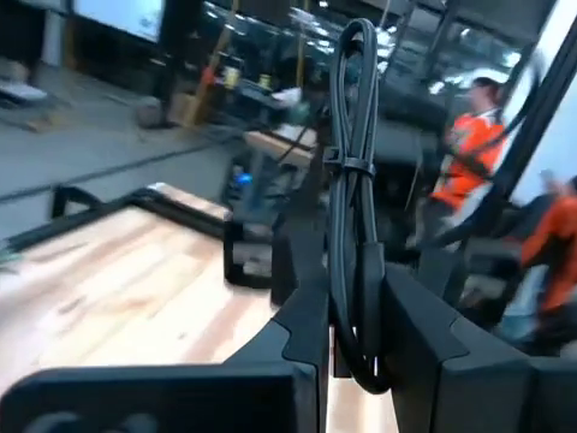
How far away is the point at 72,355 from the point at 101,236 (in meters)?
0.304

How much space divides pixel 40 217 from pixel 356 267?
255.2cm

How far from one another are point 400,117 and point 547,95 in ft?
1.809

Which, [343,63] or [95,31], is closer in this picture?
[343,63]

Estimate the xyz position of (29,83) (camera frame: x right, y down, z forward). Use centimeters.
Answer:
(-247.1, -127.0, 387.3)

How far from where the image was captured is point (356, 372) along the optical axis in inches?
3.46

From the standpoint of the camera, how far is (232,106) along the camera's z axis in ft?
14.861

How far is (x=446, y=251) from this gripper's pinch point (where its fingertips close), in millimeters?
145

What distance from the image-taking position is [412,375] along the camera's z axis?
71 mm

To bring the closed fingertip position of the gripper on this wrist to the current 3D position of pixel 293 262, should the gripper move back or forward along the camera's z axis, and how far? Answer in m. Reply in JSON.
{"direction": "forward", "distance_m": 0.112}

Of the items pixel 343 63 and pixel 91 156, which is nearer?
pixel 343 63

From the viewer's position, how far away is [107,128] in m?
4.049

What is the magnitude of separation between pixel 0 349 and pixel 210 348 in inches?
9.75

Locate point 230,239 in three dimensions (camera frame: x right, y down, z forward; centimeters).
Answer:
(-3.6, 1.5, 24.4)

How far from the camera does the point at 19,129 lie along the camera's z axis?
10.640ft

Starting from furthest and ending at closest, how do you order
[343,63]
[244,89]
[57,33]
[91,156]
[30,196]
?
1. [57,33]
2. [244,89]
3. [91,156]
4. [30,196]
5. [343,63]

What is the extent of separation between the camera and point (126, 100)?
517.3 centimetres

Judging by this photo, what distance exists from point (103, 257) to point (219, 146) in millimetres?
4288

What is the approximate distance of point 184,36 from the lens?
14.443 ft

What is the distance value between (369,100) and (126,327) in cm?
54.8

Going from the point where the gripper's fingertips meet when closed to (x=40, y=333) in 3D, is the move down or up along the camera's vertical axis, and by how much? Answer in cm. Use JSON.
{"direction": "down", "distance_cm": 12.6}

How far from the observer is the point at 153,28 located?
4413 mm

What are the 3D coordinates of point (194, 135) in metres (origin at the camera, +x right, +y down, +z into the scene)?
(-1.143, -0.990, 4.846)

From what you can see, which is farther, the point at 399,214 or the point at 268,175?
the point at 268,175

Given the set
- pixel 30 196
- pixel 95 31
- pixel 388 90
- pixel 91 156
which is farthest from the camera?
pixel 95 31

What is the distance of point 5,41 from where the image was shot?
3647mm

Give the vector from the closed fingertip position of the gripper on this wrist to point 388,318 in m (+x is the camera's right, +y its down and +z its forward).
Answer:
(0.005, 0.002, -0.024)
